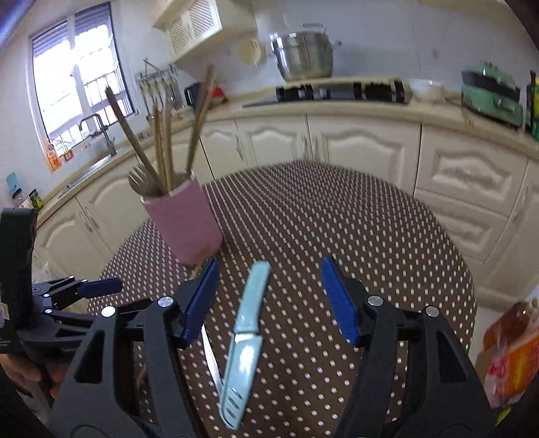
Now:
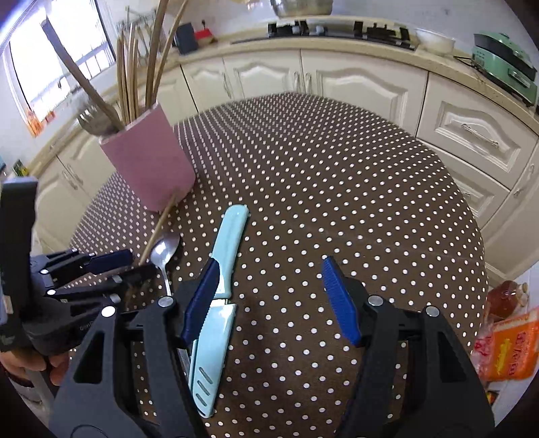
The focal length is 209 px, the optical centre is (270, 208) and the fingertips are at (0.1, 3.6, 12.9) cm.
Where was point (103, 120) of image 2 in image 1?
[150, 185]
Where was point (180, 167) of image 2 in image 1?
[210, 229]
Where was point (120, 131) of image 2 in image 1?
[164, 196]
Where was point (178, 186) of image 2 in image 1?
[208, 245]
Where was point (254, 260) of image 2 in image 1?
[276, 303]
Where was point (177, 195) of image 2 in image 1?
[207, 252]
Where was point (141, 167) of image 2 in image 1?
[180, 228]
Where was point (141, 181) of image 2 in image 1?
[179, 239]
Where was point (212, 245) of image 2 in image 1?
[241, 293]
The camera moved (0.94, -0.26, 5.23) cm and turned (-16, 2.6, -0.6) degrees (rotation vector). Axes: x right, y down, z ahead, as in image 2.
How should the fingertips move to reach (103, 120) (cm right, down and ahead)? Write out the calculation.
Same point in image 1: (150, 185)
Lens distortion: too large to triangulate
Depth by eye ≈ 13.0 cm
Right of the camera ≈ -15.2 cm
Down from the camera ≈ -7.9 cm
From the fingertips = (right, down, depth) - fingertips = (-15.2, -7.9, 13.0) - (0.1, 3.6, 12.9) = (-15.3, -11.5, 0.1) cm
Between the fingers? no
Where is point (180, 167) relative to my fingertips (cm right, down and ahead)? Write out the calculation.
Same point in image 1: (210, 229)
Lens distortion: too large to triangulate
Depth by eye ≈ 21.6 cm
Right of the camera ≈ -10.1 cm
Down from the camera ≈ -4.5 cm
From the fingertips = (right, down, depth) - fingertips = (-10.1, -4.5, 21.6) - (0.1, 3.6, 12.9) = (-10.2, -8.1, 8.7) cm
Between the fingers? no
